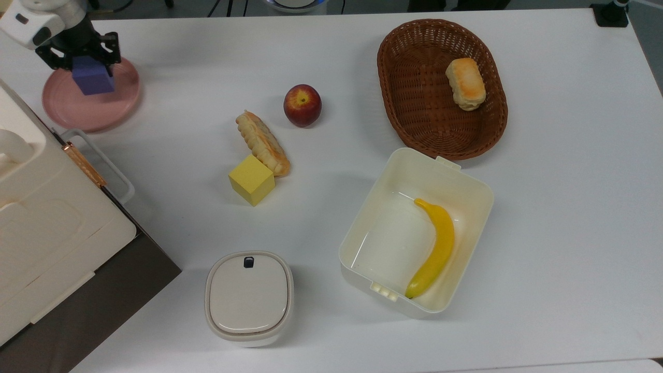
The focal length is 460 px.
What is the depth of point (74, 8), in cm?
72.4
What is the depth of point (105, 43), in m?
0.84
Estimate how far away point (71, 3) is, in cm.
71.5
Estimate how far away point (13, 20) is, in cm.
70.3
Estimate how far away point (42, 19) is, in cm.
70.2
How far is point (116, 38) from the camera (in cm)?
84.3
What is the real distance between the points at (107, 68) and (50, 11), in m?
0.20
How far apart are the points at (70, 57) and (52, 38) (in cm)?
7.1
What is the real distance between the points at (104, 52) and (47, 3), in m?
0.19
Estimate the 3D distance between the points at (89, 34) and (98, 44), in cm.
3.6
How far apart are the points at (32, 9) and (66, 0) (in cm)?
4.9
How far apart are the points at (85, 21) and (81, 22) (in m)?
0.01
